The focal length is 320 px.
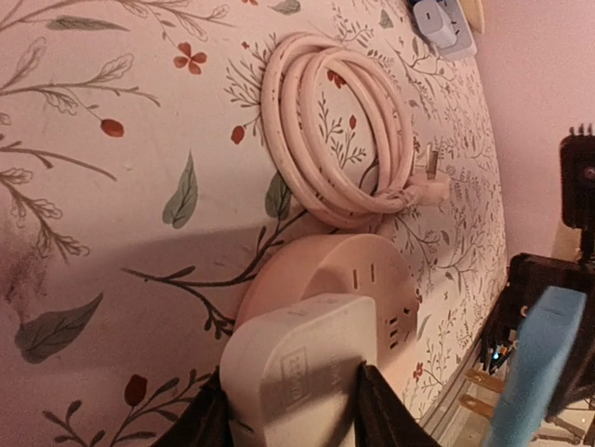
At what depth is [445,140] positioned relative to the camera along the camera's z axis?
11.82 inches

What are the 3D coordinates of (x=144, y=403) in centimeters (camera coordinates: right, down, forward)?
(-5.0, 6.1, 8.5)

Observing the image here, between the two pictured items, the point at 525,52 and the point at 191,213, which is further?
the point at 525,52

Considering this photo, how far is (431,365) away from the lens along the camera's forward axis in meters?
0.245

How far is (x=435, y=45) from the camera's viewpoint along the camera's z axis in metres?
0.290

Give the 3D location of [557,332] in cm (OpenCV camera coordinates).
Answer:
(7.9, 3.4, 6.8)

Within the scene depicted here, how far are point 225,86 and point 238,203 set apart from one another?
48 mm

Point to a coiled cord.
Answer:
(339, 130)

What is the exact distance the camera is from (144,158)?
0.308 ft

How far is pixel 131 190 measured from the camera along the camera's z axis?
0.297ft

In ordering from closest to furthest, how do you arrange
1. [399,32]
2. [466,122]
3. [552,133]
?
[399,32], [466,122], [552,133]

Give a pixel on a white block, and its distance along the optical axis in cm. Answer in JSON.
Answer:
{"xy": [297, 373], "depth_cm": 7.2}

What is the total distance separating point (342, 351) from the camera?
85 mm

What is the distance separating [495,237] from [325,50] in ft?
1.562

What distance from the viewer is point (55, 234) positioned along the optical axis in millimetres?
73

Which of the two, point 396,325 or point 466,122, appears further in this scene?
point 466,122

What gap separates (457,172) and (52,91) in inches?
13.98

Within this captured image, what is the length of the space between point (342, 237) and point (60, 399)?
0.374 feet

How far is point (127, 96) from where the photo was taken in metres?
0.090
